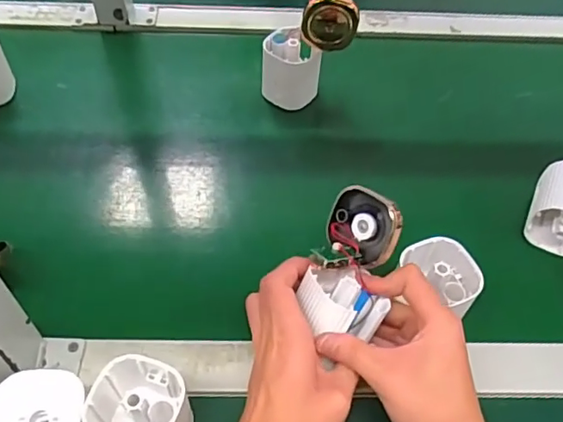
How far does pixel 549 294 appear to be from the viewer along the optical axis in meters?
0.504

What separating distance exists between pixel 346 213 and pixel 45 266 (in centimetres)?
25.1

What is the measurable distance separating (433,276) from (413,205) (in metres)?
0.165

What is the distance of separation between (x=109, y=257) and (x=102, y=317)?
5.2cm

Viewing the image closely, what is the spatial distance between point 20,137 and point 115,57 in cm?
16.2

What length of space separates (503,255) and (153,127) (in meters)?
0.373

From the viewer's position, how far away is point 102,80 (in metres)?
0.616

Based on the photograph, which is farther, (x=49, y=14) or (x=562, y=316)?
(x=49, y=14)

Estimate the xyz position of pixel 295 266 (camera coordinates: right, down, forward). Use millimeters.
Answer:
(10, 38, 375)

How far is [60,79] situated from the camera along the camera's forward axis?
60.6 cm

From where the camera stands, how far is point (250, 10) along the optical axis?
0.667m

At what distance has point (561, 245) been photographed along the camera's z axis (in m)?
0.482

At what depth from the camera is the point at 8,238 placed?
445 millimetres

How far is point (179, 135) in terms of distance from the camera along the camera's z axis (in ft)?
1.827

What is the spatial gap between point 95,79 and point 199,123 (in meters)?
0.144

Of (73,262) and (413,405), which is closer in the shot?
(413,405)

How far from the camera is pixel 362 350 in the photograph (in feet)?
1.146

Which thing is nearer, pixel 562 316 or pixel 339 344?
pixel 339 344

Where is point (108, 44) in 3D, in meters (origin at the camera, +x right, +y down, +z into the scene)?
(-0.206, -0.199, 0.652)

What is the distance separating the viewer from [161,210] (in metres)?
0.507

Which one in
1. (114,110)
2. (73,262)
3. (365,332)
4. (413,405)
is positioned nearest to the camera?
(413,405)

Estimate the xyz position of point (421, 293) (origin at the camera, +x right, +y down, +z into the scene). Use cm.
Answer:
(9.2, 5.4, 35.7)

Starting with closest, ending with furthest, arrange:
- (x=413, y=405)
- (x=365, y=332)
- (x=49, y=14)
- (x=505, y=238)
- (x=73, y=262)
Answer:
(x=413, y=405)
(x=365, y=332)
(x=73, y=262)
(x=505, y=238)
(x=49, y=14)
